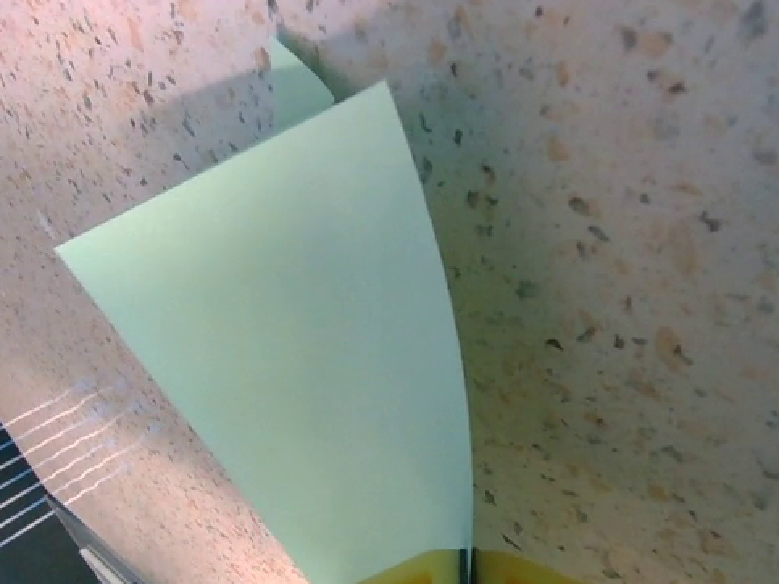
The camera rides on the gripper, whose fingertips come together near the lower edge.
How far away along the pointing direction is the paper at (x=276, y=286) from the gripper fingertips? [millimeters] 29 millimeters.
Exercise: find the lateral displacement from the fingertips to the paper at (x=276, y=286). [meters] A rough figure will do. 0.03 meters left.
